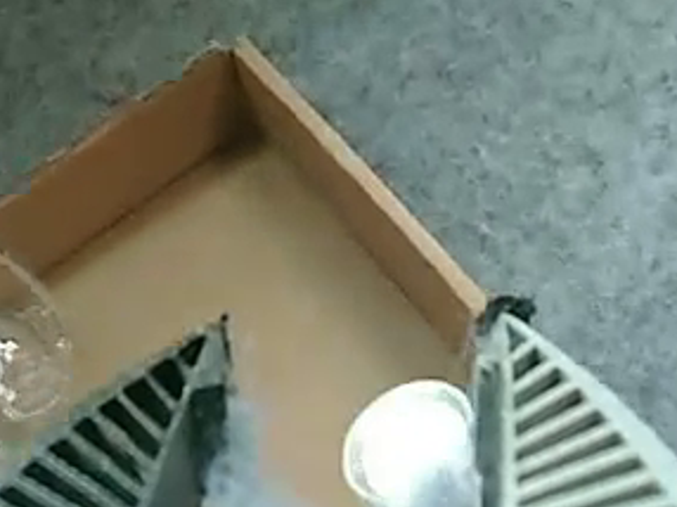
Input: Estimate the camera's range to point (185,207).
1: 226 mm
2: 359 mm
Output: 2
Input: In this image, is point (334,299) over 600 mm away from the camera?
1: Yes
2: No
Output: 2
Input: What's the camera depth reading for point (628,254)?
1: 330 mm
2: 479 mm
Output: 1
